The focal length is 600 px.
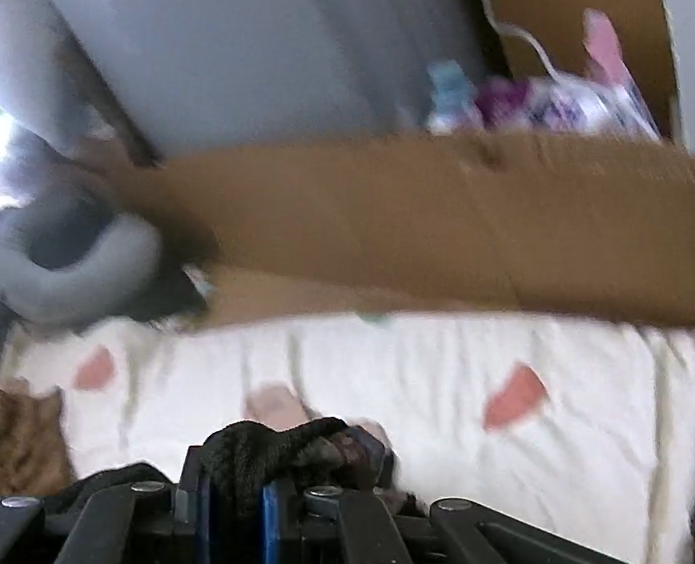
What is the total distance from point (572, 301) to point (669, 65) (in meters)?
0.368

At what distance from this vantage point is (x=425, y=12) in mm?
707

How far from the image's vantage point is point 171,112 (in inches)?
32.12

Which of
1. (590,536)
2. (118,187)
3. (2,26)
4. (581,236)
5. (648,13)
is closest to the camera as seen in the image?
(590,536)

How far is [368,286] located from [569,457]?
0.389m

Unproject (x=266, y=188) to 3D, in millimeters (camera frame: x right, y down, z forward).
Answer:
(-106, -125, 786)

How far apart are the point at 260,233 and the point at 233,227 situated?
0.179 ft

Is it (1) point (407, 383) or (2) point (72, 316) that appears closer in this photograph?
(1) point (407, 383)

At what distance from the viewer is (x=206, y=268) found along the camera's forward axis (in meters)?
1.007

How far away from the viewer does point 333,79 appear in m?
0.658

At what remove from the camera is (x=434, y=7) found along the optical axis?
2.366 ft

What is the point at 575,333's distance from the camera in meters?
0.593

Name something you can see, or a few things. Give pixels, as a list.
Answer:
- black garment (244, 454)

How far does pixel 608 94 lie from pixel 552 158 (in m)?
0.089

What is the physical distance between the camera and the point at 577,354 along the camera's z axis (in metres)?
0.572

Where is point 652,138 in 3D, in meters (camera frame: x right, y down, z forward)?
(0.270, -0.126, 0.464)

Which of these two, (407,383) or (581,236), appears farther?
(407,383)

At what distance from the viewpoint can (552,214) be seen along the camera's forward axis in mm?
526
